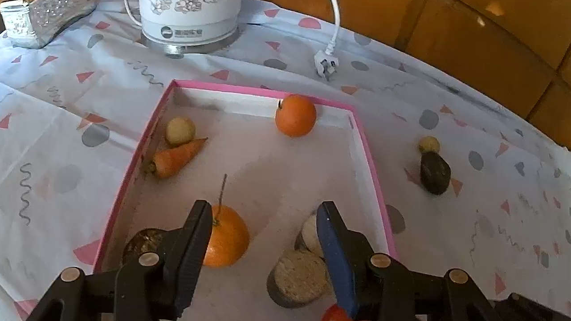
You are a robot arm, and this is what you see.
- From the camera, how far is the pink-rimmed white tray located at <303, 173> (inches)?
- Depth: 9.3 in.
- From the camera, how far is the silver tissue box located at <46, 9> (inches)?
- Depth: 12.3 in.
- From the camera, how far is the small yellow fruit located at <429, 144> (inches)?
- Depth: 11.0 in.
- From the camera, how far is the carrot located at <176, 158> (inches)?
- Depth: 8.1 in.
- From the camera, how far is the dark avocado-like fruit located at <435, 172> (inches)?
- Depth: 9.4 in.
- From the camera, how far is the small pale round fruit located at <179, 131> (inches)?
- Depth: 8.7 in.
